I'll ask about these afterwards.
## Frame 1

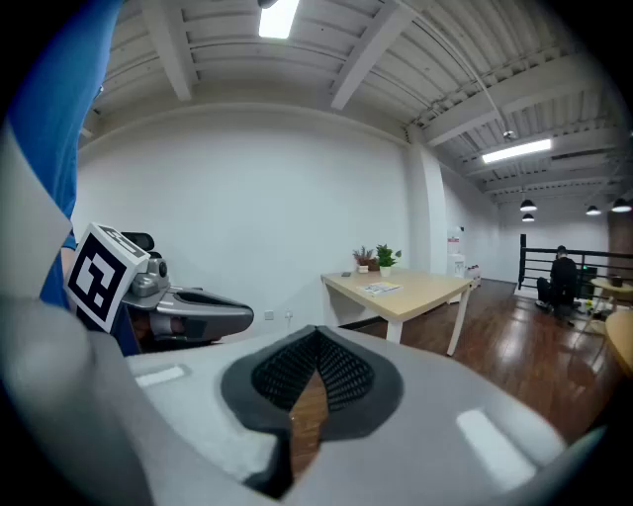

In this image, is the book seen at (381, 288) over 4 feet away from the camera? Nope
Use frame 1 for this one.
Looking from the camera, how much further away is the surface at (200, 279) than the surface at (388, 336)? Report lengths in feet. 1.7
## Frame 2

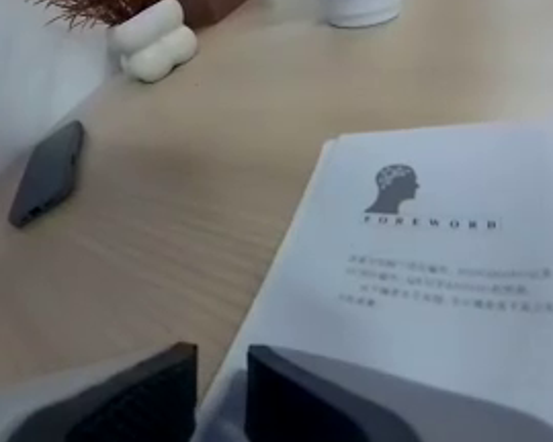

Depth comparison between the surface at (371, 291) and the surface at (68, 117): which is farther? surface at (68, 117)
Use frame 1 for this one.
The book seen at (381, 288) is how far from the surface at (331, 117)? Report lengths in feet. 6.5
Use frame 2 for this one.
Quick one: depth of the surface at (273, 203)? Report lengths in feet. 0.5
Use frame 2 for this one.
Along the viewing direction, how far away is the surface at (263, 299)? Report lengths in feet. 0.4
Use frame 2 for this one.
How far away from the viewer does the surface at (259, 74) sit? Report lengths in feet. 0.8
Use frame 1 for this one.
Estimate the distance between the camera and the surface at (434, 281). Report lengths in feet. 3.3
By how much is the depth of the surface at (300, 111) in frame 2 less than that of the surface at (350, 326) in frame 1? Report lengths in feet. 4.9
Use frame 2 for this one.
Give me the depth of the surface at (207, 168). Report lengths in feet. 0.6
